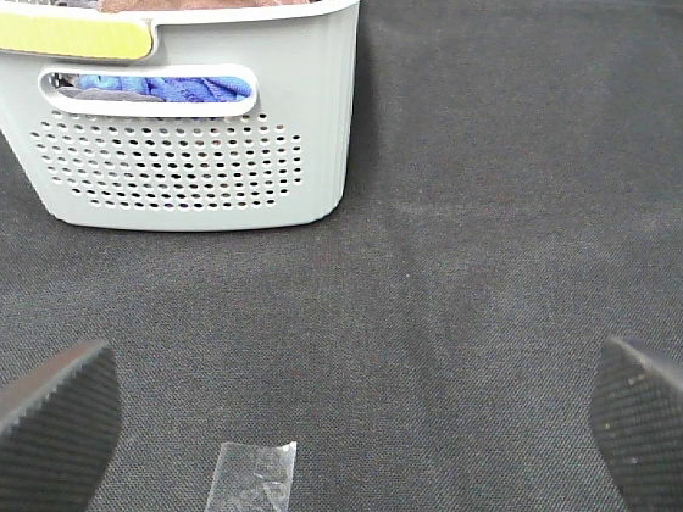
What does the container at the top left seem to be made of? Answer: It seems to be made of plastic.
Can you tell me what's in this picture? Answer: A light grey basket with holes in its side holds some cloth-like items, including something blue, and sits on a dark fabric surface, with a yellow object at its rim, a small clear strip near the bottom, and dark ridged gripper fingers at both sides.
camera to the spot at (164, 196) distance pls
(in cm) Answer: Approximately 43.4 cm
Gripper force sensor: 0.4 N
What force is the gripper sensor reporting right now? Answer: The gripper force sensor reads 0.4 N.
